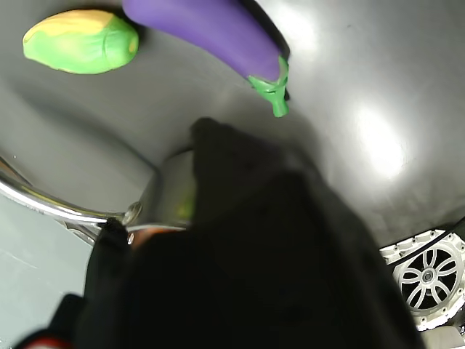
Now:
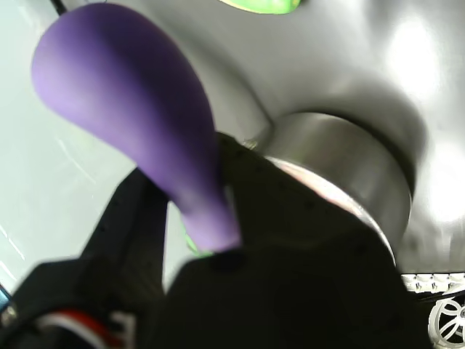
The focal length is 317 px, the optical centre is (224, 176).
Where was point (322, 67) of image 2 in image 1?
[182, 103]
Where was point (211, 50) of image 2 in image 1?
[78, 119]
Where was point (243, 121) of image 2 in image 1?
[132, 175]
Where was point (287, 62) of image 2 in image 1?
[148, 109]
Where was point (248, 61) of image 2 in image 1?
[114, 119]
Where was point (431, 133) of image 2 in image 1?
[320, 127]
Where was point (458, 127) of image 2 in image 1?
[349, 111]
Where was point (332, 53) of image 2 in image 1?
[187, 85]
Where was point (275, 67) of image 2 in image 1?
[139, 118]
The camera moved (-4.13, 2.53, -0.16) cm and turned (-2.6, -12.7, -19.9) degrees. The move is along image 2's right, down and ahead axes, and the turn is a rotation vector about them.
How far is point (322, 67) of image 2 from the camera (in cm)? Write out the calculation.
Match in image 1: (182, 103)
Lens distortion: too large to triangulate
Depth by eye ≈ 25.7 cm
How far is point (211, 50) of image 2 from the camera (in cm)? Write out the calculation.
Match in image 1: (78, 119)
Lens distortion: too large to triangulate
Depth by eye ≈ 32.7 cm
